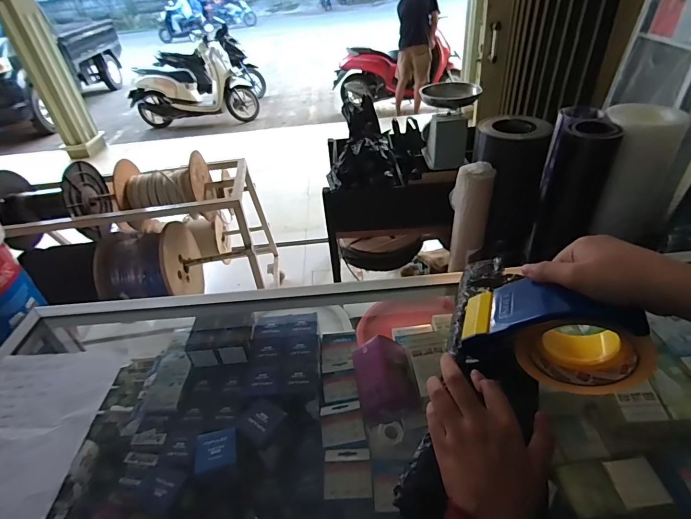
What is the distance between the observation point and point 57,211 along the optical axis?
1486 mm

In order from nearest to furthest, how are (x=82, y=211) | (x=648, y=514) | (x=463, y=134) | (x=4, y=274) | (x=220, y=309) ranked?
(x=648, y=514)
(x=220, y=309)
(x=4, y=274)
(x=82, y=211)
(x=463, y=134)

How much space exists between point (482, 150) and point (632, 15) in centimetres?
151.9

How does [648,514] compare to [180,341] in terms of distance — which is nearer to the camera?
[648,514]

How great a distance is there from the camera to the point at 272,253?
7.814ft

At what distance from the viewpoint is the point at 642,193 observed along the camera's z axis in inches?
60.30

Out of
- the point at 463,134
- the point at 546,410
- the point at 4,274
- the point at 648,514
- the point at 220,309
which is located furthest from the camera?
the point at 463,134

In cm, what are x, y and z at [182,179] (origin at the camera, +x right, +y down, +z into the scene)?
(-61.6, -30.4, 144.1)

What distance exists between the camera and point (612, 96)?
1890 mm

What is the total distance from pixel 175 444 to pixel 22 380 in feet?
0.761

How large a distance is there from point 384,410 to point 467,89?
5.127 ft

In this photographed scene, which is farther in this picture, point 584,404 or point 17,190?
point 17,190

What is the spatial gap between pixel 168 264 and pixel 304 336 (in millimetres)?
907

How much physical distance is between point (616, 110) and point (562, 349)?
1.481 meters

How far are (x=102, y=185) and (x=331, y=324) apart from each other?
1.189m

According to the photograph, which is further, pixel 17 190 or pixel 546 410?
pixel 17 190

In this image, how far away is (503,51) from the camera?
2.059 m

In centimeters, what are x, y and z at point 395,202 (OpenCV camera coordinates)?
(22.1, -25.3, 168.3)

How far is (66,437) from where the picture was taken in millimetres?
433

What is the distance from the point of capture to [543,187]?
1.549m

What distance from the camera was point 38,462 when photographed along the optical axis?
41.8 centimetres

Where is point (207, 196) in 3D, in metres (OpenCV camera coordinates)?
(-0.545, -0.248, 1.499)

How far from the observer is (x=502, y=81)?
2.128 metres
